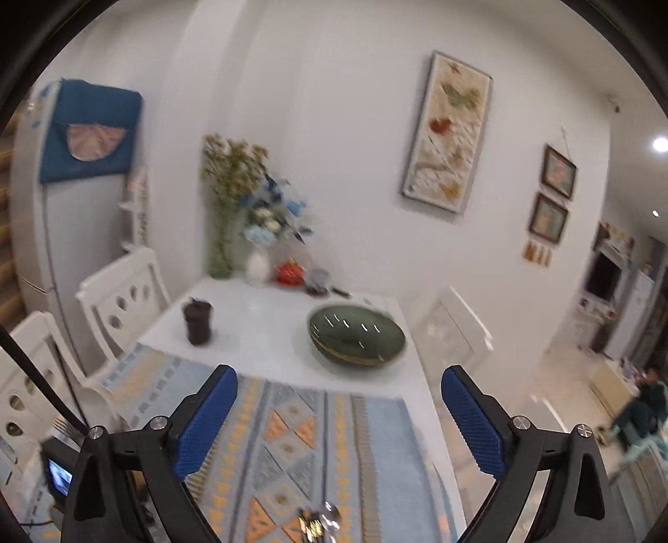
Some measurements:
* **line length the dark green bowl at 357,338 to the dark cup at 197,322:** 17 inches
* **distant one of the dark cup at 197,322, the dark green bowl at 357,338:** the dark green bowl
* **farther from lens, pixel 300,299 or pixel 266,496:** pixel 300,299
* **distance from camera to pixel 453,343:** 28 inches
